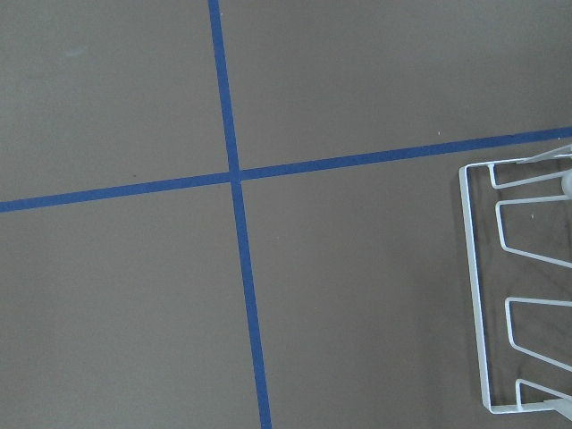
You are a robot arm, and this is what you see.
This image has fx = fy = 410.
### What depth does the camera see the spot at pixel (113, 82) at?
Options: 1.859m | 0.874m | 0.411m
0.411m

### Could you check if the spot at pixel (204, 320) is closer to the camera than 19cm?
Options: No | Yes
No

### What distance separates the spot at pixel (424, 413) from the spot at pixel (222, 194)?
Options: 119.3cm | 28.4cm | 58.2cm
28.4cm

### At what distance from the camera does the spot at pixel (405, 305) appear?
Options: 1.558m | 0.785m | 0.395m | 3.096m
0.395m

